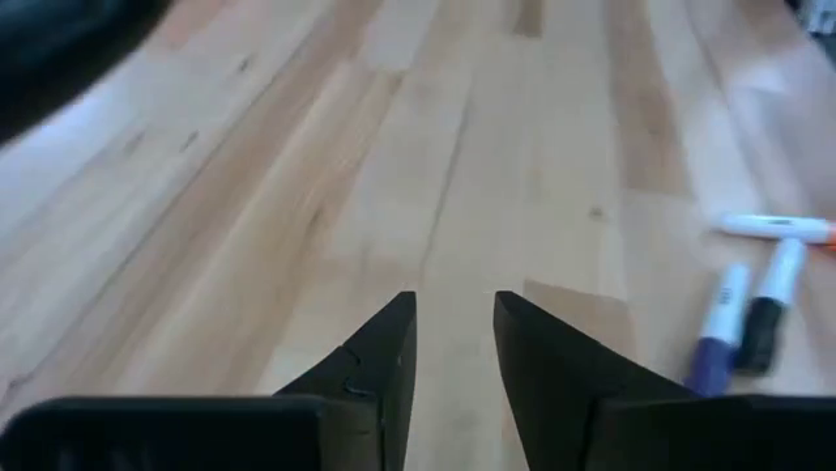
Assuming x increases rightward, does the black-capped marker at (771, 302) have a smaller x-coordinate than the image's centre pixel?
no
Suppose a check flags an error unless the black-capped marker at (771, 302) sits left of the gripper from the camera's view. Would the check pass?
no
